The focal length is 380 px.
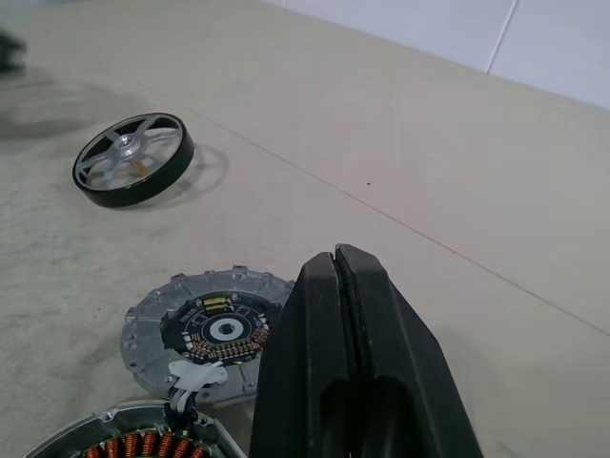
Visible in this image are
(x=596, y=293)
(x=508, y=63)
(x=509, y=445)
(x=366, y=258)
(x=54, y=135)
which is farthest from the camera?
(x=508, y=63)

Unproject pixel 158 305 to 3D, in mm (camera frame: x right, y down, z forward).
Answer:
(-66, 35, 172)

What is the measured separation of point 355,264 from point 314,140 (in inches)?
9.28

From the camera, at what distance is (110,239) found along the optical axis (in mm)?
220

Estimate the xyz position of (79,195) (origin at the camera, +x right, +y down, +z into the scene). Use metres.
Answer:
(-0.147, -0.023, 0.248)

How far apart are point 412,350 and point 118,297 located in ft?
0.557

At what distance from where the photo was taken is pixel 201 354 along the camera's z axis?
0.156 meters

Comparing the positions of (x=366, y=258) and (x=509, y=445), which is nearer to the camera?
(x=366, y=258)

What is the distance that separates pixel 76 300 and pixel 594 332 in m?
0.264

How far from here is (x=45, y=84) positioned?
356mm

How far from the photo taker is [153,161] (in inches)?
10.08

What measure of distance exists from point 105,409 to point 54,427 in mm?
18

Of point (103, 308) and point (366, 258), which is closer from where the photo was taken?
point (366, 258)

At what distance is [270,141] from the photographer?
29.6 cm

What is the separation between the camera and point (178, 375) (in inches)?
5.58

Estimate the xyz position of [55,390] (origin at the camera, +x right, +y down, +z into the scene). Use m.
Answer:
(-0.103, 0.067, 0.156)

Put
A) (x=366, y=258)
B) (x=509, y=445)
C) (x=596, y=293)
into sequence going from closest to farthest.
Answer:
(x=366, y=258), (x=509, y=445), (x=596, y=293)

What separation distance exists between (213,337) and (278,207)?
3.99 inches

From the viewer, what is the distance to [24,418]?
0.148 m

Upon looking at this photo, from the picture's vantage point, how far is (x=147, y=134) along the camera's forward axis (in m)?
0.283

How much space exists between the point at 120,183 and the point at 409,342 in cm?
22.7

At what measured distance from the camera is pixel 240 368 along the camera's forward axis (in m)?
0.149

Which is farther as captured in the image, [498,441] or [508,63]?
[508,63]
